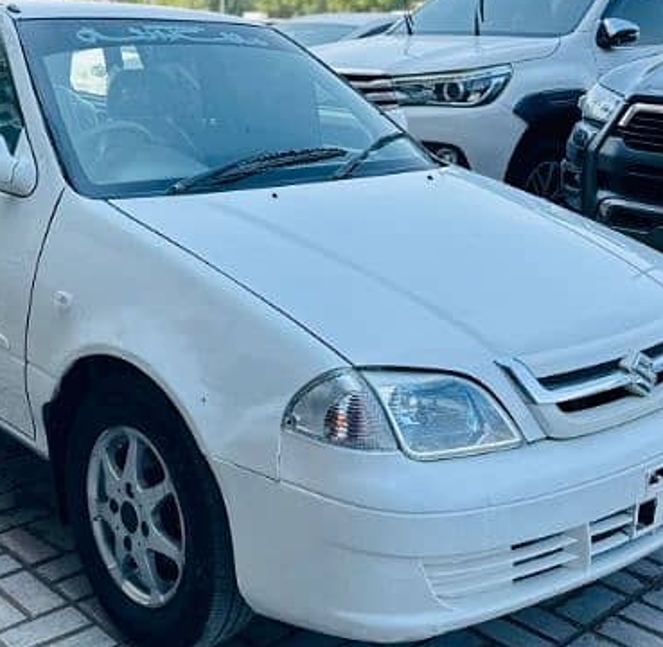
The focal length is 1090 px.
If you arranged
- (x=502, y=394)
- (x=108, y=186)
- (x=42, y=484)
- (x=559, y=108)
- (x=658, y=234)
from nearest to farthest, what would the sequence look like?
1. (x=502, y=394)
2. (x=108, y=186)
3. (x=42, y=484)
4. (x=658, y=234)
5. (x=559, y=108)

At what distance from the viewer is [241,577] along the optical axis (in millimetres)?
2499

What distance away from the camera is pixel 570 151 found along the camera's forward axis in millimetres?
5551

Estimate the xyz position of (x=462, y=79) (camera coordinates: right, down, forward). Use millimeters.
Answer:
(835, -1556, 6974)

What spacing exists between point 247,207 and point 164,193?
253mm

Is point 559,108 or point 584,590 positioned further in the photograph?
point 559,108

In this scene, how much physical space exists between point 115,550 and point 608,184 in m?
3.20

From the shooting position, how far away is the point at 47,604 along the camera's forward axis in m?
3.12

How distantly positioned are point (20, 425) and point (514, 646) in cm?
154

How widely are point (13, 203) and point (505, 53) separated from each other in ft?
15.4

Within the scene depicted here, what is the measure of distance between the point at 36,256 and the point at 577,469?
5.16 feet

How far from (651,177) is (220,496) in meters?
3.19

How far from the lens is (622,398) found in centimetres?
269

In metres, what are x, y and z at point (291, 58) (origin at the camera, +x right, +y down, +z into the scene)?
(-0.15, -0.98, 4.01)

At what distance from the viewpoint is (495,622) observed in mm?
3125

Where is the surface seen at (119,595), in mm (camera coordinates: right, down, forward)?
(-567, 727, 2905)

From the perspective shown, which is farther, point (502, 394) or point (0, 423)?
point (0, 423)

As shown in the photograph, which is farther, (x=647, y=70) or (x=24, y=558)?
(x=647, y=70)

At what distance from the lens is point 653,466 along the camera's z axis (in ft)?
8.77

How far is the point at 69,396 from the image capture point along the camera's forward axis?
301 centimetres

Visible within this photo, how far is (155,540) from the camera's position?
2.78m

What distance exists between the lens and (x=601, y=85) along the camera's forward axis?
5549 mm

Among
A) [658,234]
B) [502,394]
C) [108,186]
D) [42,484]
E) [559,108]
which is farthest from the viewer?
[559,108]
